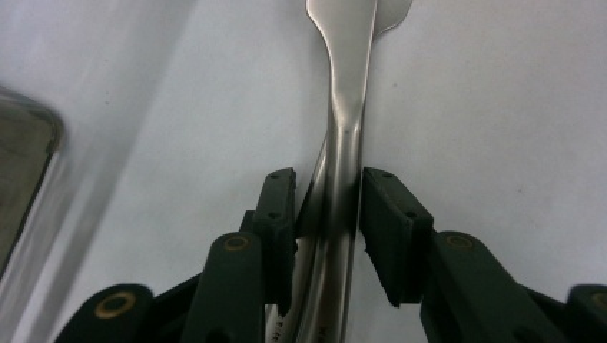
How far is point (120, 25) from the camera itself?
11.1cm

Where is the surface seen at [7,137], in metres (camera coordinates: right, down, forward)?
(-0.090, -0.010, 0.094)

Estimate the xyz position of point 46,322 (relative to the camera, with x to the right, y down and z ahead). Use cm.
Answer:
(-9.8, 5.7, 11.7)

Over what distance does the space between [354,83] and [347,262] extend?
51 millimetres

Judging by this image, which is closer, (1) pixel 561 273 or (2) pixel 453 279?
(2) pixel 453 279

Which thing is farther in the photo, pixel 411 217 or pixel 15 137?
pixel 15 137

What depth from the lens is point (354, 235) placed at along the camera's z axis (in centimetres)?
9.2

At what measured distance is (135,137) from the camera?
0.11 m

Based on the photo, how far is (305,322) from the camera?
0.302ft

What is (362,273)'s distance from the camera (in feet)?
0.36

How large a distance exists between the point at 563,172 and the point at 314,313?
96 millimetres

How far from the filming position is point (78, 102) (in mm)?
113

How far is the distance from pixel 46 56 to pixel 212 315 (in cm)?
12.1

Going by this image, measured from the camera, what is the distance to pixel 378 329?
11.1cm

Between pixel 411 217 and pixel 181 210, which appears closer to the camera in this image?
pixel 411 217

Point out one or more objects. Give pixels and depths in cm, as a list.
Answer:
- fork handle (341,177): 8.9 cm

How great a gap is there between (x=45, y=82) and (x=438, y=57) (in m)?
0.14

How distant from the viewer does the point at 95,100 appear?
0.370 ft
